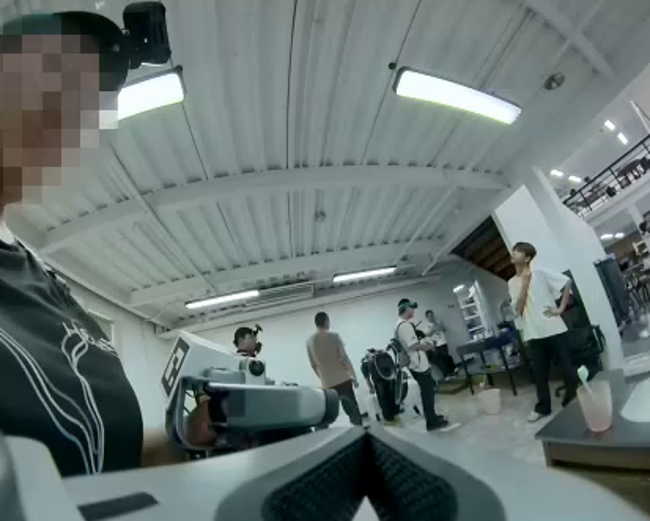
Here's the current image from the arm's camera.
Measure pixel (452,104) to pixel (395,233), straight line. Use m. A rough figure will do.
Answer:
approximately 2.3 m
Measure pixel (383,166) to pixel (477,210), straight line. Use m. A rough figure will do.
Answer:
approximately 1.8 m
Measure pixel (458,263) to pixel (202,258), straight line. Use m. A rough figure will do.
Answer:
approximately 4.7 m
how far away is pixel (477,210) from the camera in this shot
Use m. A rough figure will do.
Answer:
approximately 3.1 m
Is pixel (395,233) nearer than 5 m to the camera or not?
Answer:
yes
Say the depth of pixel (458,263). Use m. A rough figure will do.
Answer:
approximately 4.6 m
